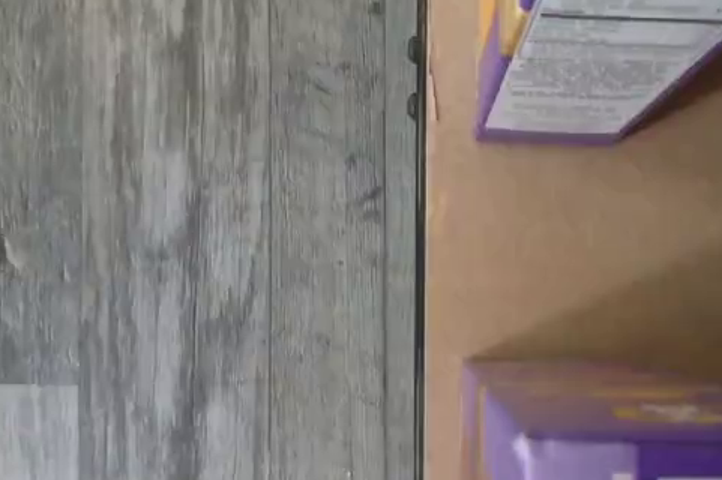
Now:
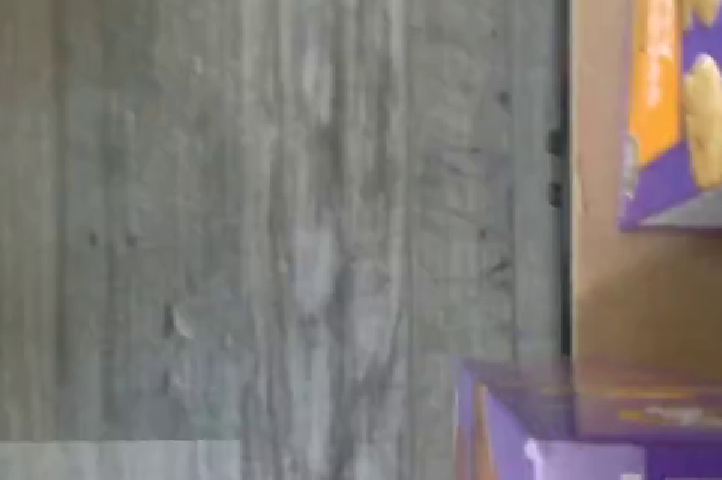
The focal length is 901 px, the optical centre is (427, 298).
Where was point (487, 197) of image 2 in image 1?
[356, 118]
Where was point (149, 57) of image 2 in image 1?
out of view
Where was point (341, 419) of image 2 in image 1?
[192, 361]
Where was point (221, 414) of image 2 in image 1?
[57, 355]
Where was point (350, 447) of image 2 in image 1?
[202, 392]
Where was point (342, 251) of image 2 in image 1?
[196, 176]
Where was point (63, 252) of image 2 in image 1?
out of view
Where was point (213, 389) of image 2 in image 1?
[50, 326]
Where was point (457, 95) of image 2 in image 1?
[323, 5]
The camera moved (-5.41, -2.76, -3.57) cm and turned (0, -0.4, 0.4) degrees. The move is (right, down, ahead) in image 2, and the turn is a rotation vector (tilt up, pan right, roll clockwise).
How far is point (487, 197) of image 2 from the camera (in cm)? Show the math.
Same point in image 1: (356, 118)
Lens distortion: small
Without the rotation = (356, 118) rotated by (0, 0.4, -0.4) degrees = (361, 119)
Parallax in x = 361 − 487 = -126 px
Pixels from centre = 361 − 427 = -66 px
Depth = (focal length × move right − pixels from centre × move ahead) / parallax = (901 × (-5.41) − (-66) × (-3.57)) / (-126) = (-4874.41 − 235.62) / (-126) = -5110.03 / (-126) = 40.6 cm
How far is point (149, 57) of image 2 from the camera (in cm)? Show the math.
Same point in image 1: out of view, so can't triangulate
Depth by eye ≈ 40.4 cm
